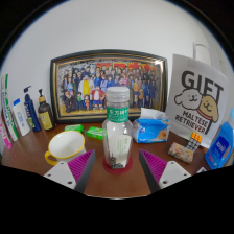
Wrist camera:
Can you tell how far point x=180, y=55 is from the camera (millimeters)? 231 millimeters
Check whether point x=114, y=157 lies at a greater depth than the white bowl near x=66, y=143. no
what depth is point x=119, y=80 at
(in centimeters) 39.3 centimeters
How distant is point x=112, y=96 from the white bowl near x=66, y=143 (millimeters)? 185 millimeters
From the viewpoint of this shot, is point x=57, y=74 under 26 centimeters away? no
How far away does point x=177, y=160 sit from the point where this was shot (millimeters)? 228 millimeters
